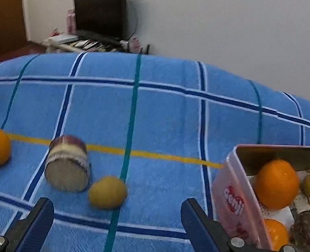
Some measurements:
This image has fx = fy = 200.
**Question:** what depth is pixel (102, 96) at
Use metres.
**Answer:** 0.218 metres

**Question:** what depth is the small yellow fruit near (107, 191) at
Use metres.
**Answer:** 0.135 metres

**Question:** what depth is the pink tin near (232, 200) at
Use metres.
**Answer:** 0.136 metres

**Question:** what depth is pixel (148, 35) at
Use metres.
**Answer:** 1.508 metres

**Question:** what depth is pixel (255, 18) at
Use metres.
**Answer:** 0.935 metres

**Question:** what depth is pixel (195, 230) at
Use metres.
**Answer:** 0.092 metres

